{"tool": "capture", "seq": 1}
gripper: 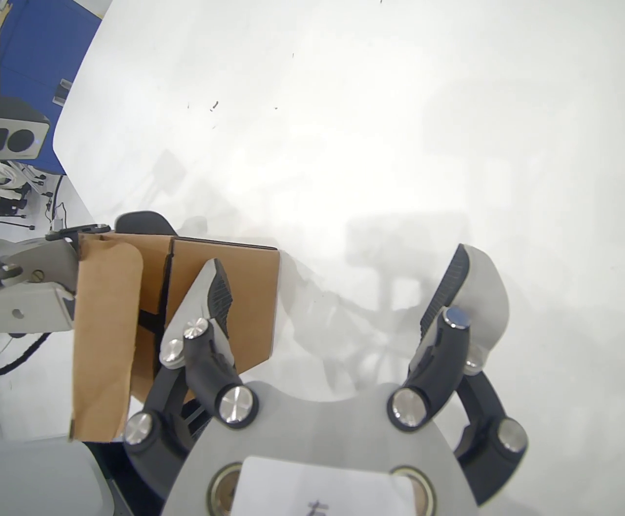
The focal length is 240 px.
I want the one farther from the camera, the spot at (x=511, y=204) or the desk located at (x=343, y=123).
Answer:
The desk located at (x=343, y=123)
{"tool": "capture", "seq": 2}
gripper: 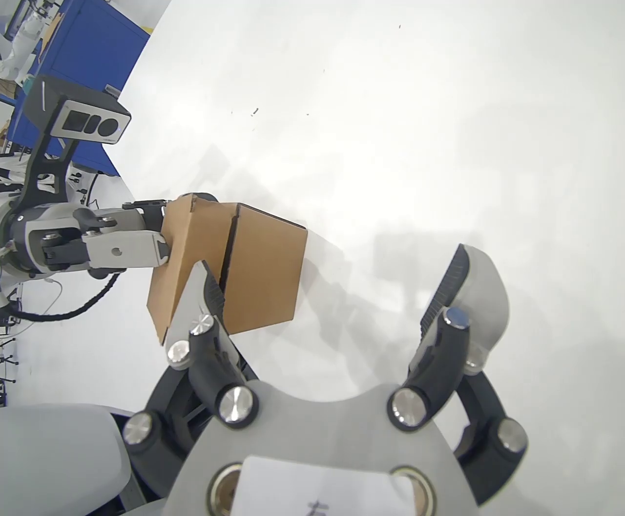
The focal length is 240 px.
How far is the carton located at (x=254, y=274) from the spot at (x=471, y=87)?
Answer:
20.8 cm
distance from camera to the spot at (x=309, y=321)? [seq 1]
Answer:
16.3 cm
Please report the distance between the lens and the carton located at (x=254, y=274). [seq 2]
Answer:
16.4 cm
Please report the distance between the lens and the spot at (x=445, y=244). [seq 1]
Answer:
13.5 cm
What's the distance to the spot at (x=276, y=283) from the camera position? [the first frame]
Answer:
17.3 cm
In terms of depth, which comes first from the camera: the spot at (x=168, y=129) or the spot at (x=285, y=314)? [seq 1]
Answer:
The spot at (x=285, y=314)
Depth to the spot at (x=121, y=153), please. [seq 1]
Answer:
28.9 cm
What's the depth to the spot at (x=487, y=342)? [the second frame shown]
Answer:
7.3 cm
